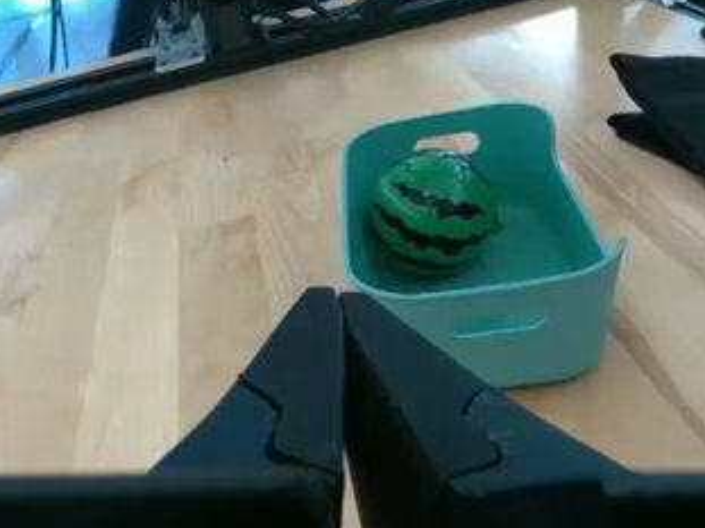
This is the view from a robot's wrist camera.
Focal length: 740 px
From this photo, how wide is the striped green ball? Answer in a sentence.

In reality, the striped green ball is 0.060 m wide.

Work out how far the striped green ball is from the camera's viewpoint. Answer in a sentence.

The z-distance from the camera to the striped green ball is 0.338 m.

